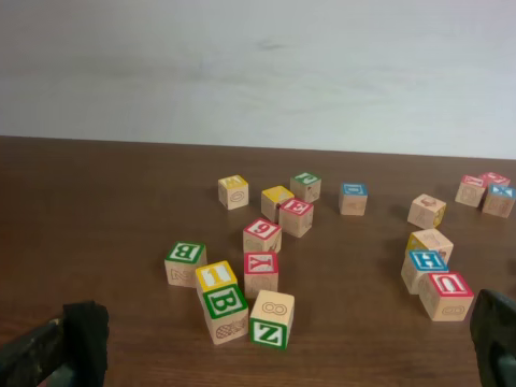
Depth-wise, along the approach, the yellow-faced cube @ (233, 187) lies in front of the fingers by 32.6 centimetres.
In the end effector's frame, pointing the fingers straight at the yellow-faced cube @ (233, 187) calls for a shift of 5.6 centimetres to the left and 11.3 centimetres down.
